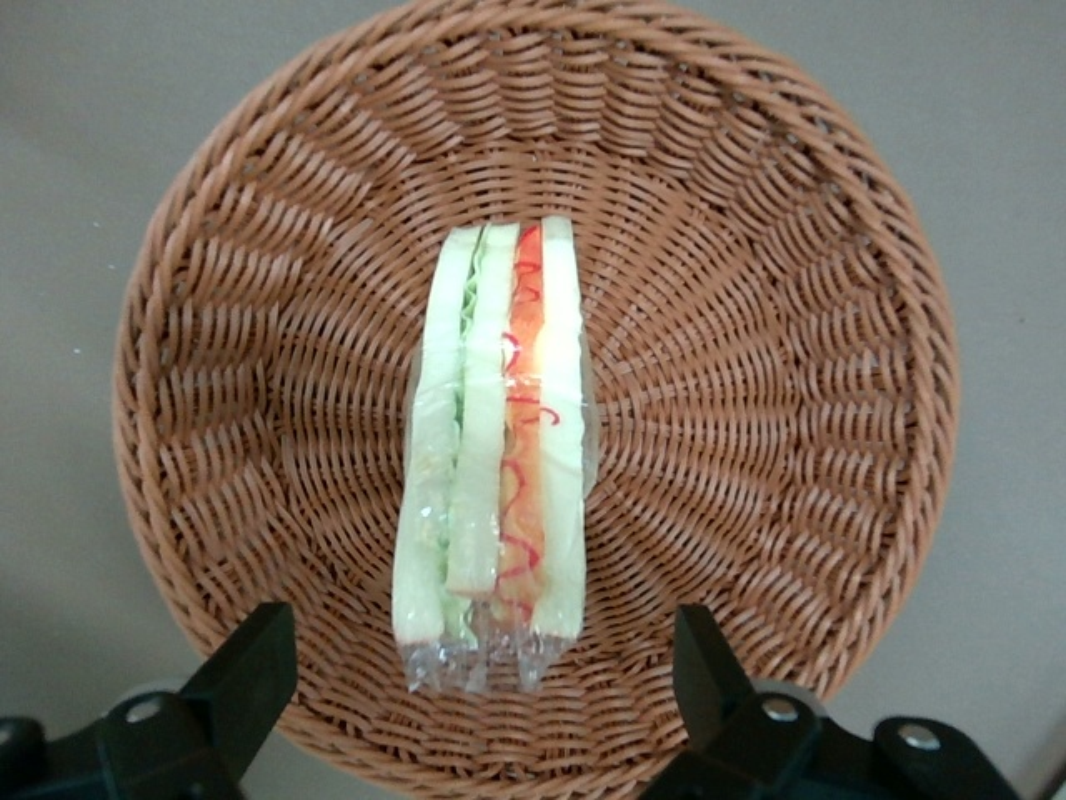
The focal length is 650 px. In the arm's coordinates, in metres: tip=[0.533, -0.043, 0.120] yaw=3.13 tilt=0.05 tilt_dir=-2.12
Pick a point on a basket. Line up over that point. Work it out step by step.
Basket: at (750, 334)
Spot straight below the gripper: (489, 615)
Offset right in the image ≈ 0.102 m
Offset up in the image ≈ 0.068 m
Image right, in the arm's axes = (cos(yaw), sin(yaw)) = (cos(3.13), sin(3.13)) = (-1.000, 0.012)
Image up, in the arm's axes = (-sin(yaw), cos(yaw)) = (-0.012, -1.000)
Move = offset right * image right + offset up * image up = 0.102 * (-1.000, 0.012) + 0.068 * (-0.012, -1.000) = (-0.103, -0.067) m
Goal = tip + move = (0.533, -0.043) + (-0.103, -0.067) = (0.430, -0.110) m
Distance to move = sqrt((-0.103)^2 + (-0.067)^2) = 0.123 m
Lined up already (within 0.02 m)? 0.123 >= 0.02, so no
